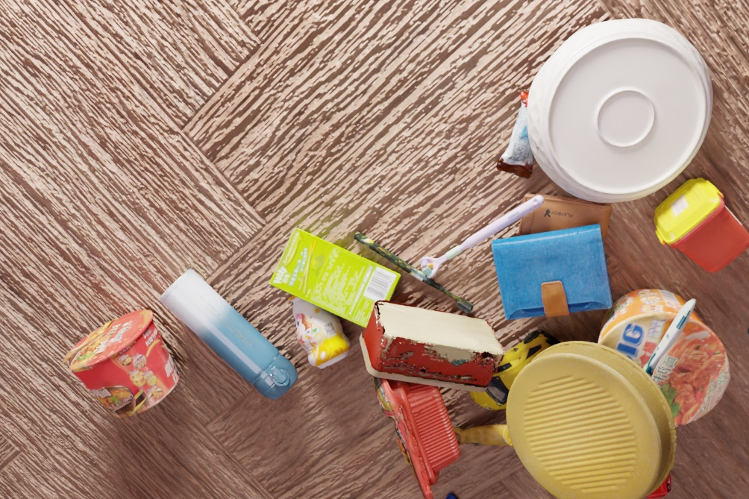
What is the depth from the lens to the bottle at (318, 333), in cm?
94.4
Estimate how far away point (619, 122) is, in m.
0.74
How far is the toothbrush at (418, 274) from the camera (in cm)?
90.7
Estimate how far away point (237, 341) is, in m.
0.94
